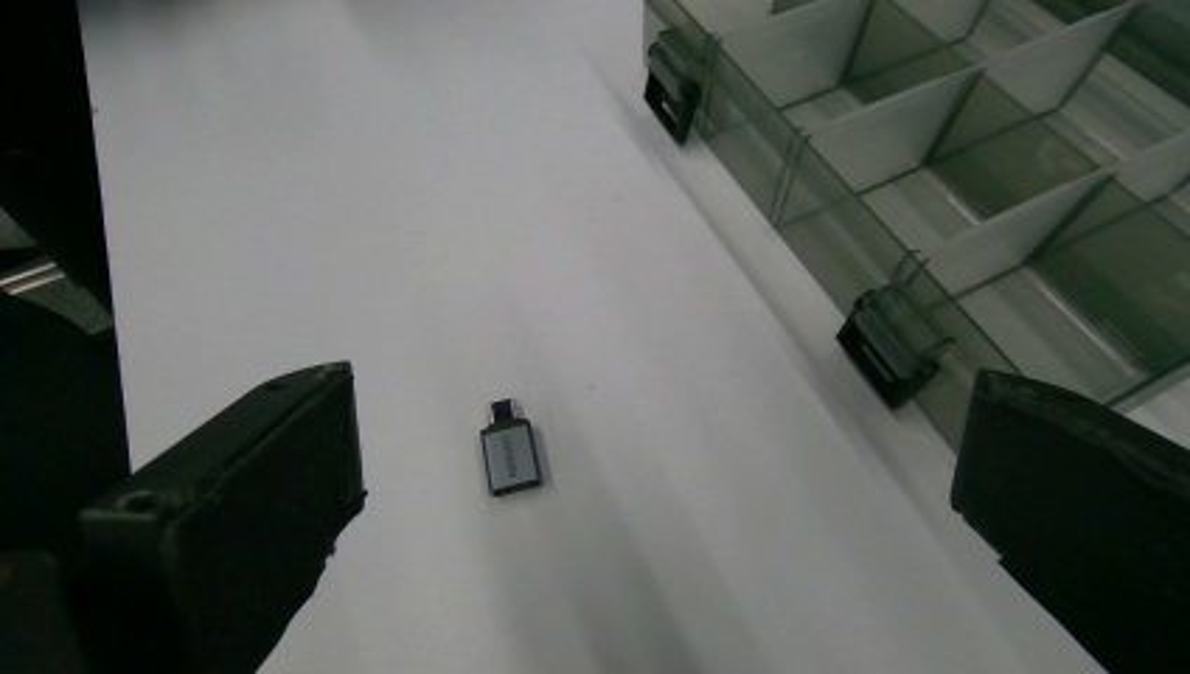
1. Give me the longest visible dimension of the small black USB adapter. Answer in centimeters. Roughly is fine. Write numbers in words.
three centimetres
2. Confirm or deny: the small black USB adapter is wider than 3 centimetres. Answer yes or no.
no
